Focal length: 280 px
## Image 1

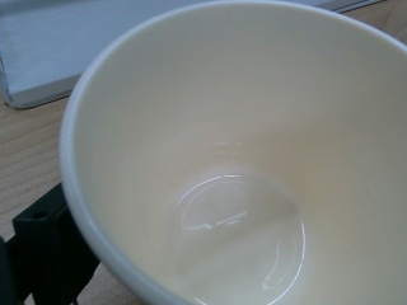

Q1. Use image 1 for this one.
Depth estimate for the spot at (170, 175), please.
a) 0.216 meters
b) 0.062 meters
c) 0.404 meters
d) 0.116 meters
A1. d) 0.116 meters

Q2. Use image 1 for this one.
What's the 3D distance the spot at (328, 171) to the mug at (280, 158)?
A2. 0.023 meters

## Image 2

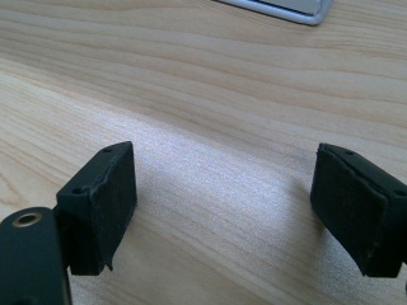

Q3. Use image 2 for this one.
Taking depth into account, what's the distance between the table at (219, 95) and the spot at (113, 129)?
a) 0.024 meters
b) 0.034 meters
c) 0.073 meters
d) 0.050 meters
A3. d) 0.050 meters

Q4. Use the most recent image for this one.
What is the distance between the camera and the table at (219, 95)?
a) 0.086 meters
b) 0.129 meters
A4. b) 0.129 meters

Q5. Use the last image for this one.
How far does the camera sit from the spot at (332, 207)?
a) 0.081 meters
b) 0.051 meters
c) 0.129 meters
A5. a) 0.081 meters

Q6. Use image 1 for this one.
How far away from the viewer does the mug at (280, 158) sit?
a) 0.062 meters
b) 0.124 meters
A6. b) 0.124 meters

